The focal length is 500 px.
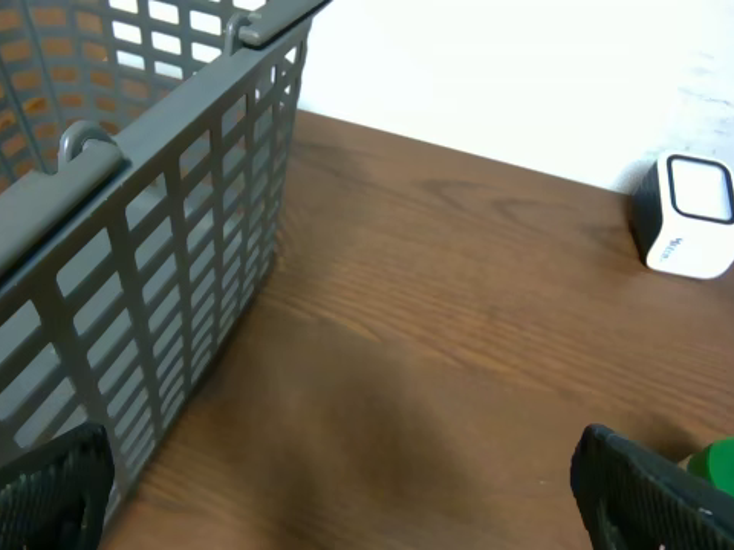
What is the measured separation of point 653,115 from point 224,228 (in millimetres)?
545

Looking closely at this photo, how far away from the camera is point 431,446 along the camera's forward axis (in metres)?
0.39

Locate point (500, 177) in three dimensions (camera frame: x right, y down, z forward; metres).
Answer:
(0.171, -0.125, 0.651)

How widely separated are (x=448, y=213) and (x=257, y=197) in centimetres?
32.4

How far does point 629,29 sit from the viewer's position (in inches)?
21.33

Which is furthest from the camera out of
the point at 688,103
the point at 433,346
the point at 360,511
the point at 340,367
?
the point at 688,103

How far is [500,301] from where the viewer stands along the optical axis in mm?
502

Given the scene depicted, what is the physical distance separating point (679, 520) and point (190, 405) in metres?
0.36

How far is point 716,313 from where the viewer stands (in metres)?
0.54

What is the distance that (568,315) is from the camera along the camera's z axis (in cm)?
50.3

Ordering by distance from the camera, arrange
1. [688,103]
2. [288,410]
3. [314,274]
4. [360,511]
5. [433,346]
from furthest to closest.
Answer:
1. [688,103]
2. [314,274]
3. [433,346]
4. [288,410]
5. [360,511]

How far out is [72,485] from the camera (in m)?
0.08

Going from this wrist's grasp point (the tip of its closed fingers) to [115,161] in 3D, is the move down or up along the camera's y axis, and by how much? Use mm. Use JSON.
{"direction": "up", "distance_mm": 66}

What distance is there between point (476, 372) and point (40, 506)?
396 millimetres

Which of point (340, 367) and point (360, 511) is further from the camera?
point (340, 367)

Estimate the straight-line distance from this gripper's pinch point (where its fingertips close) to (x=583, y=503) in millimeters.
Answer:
48

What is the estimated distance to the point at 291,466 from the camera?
35.8 cm

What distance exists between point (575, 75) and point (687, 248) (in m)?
0.23

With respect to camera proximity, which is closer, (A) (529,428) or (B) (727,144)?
(A) (529,428)

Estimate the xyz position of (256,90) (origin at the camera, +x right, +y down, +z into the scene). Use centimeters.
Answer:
(-5.4, -8.9, 23.6)

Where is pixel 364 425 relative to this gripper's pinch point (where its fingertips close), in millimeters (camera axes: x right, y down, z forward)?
(4, 84, 294)

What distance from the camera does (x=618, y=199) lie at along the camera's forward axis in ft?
2.15

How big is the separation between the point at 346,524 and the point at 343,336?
0.16 m

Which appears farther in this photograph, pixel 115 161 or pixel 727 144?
pixel 727 144

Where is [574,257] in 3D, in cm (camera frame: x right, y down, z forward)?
(22.9, -2.0, 56.5)

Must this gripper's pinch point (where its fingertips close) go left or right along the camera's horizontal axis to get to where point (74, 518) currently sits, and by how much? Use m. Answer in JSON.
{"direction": "left", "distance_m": 0.046}

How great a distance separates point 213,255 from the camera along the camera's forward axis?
0.28m
